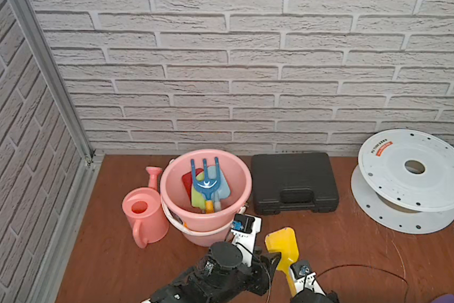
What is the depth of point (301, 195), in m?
1.06
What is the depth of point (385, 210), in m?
1.09
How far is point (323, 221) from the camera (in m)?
1.07
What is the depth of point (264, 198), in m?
1.05
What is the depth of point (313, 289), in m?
0.71
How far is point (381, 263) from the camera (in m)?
0.99
